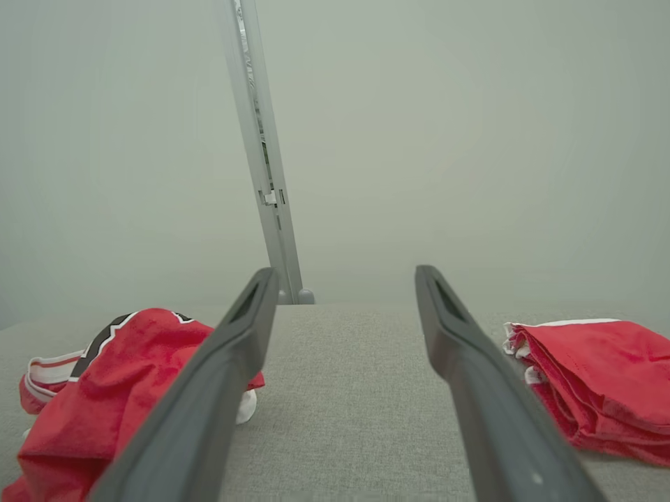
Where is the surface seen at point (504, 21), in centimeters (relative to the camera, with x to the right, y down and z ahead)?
(31.8, -43.0, 63.0)

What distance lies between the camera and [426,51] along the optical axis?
667mm

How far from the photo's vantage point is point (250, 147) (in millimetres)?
789

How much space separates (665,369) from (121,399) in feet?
1.459

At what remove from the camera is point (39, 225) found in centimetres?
94.6

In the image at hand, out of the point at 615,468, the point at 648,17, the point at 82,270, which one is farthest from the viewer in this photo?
the point at 82,270

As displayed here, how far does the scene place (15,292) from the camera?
3.429 feet

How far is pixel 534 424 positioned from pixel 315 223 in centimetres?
77.5

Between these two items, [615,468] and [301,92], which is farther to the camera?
[301,92]

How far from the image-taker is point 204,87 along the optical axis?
0.755m

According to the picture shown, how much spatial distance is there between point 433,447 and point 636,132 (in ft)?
2.468

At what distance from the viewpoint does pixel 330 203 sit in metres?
0.803

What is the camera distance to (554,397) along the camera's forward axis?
0.947ft

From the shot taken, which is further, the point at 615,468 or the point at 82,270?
the point at 82,270

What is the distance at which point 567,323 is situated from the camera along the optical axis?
1.185ft

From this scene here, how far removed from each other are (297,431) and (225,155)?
0.666 meters

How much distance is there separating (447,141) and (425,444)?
23.93 inches

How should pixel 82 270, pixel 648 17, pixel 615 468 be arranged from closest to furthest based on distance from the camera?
pixel 615 468
pixel 648 17
pixel 82 270

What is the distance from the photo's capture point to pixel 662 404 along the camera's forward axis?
0.776ft

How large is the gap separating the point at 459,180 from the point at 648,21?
0.428 metres

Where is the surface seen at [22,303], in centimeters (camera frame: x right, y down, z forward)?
(-98.2, 16.6, 105.7)

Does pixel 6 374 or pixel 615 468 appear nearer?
pixel 615 468

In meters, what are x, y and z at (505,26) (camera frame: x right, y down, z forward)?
(0.322, -0.424, 0.632)
